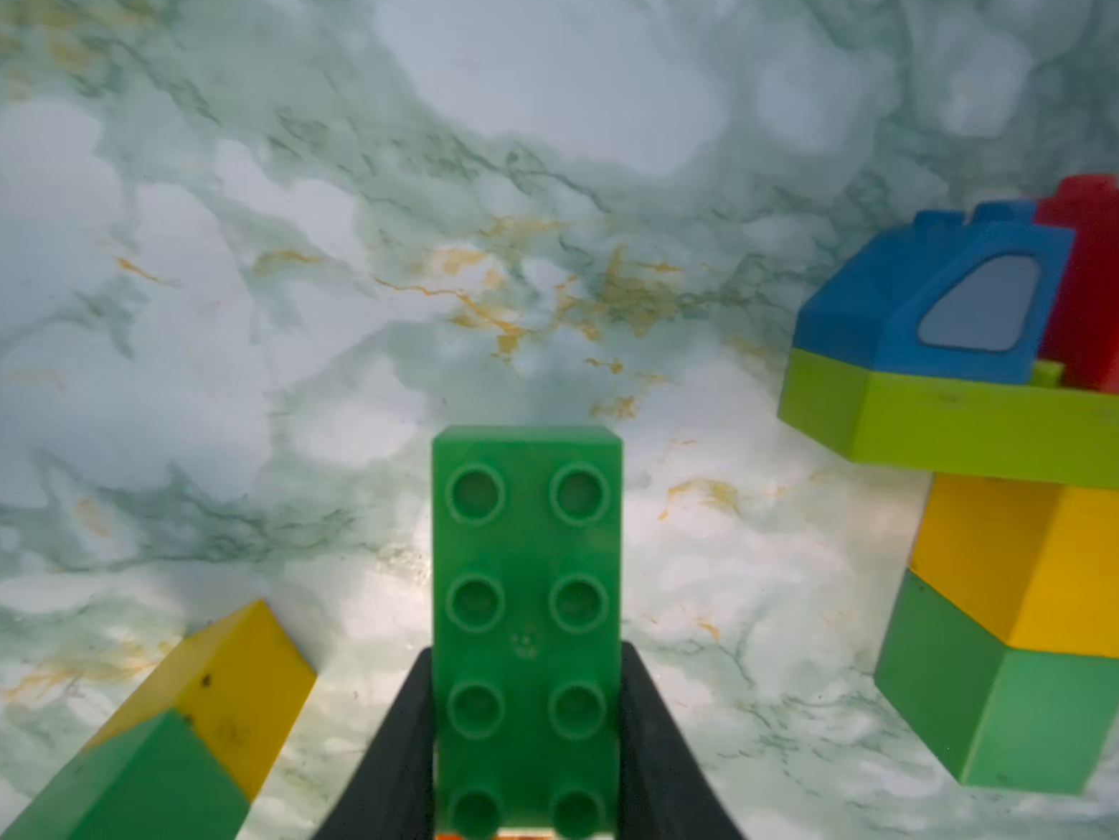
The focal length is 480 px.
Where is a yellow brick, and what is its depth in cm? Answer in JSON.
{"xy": [1046, 560], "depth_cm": 10.8}
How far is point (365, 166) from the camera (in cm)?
12.1
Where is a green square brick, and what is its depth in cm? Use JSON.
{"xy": [141, 787], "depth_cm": 10.1}
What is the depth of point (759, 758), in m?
0.16
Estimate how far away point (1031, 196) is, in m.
0.12
